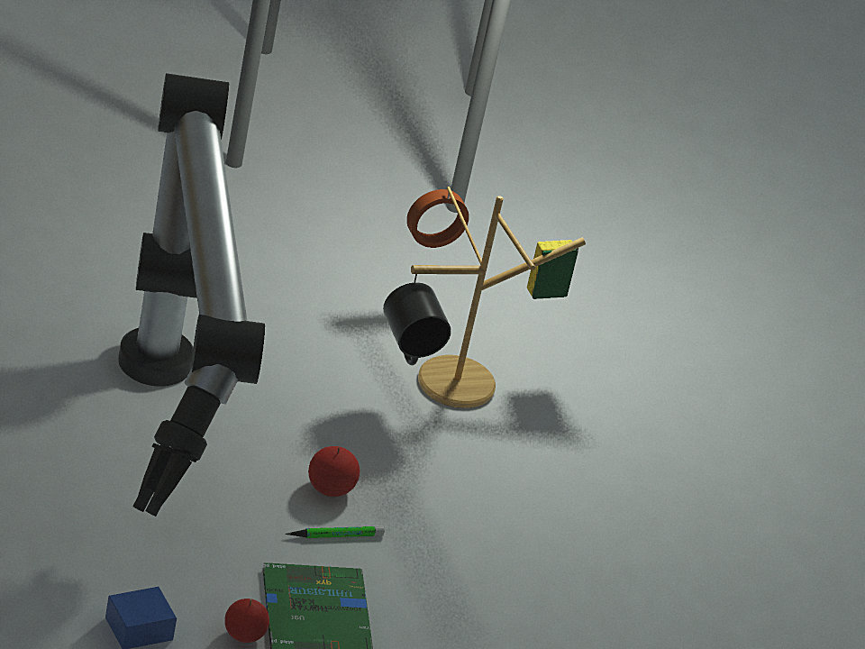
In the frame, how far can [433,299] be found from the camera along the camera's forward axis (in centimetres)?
445.9

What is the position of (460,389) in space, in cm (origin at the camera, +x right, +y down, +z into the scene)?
(4.4, 10.1, 460.1)

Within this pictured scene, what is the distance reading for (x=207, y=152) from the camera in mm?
4290

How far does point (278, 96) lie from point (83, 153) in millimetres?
417

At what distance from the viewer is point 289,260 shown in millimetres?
4820

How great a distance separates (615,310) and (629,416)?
280mm

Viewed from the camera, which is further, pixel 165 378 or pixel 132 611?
pixel 165 378

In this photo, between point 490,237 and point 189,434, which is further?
point 490,237

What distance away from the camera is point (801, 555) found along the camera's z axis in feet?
14.594

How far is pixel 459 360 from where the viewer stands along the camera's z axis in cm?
460.0

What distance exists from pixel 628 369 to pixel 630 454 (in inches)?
8.66

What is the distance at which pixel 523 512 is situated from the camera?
441.2 cm

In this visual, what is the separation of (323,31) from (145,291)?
1112 millimetres

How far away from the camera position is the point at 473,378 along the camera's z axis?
4.631 meters

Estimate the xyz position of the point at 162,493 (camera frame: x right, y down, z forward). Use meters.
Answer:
(-0.373, 0.234, 4.118)

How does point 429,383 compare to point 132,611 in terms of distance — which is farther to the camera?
point 429,383

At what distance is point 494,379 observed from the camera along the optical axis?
4.639 m
